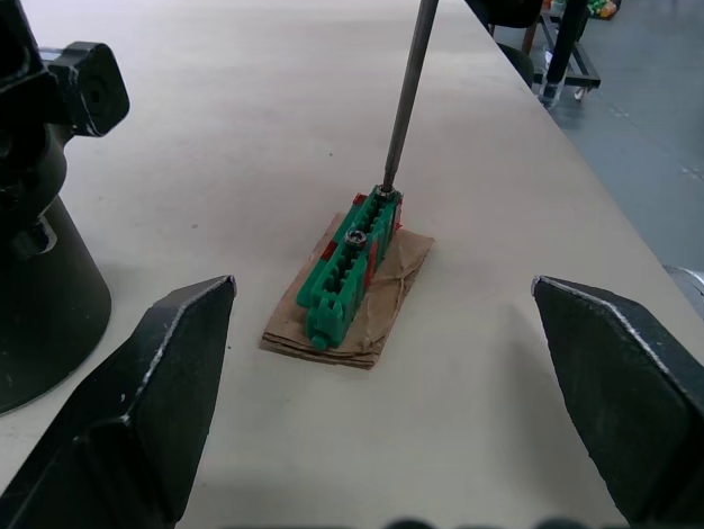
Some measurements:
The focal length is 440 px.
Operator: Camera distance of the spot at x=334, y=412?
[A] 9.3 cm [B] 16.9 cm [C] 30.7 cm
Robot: [A]
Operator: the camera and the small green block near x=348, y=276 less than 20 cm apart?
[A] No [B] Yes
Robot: [B]
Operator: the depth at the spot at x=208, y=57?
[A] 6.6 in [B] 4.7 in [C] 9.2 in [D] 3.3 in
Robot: [C]
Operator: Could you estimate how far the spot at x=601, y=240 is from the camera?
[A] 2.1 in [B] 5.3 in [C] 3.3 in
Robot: [B]
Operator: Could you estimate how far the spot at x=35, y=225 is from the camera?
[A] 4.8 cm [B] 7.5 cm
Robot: [B]
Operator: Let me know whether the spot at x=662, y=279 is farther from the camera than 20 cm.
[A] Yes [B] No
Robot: [B]
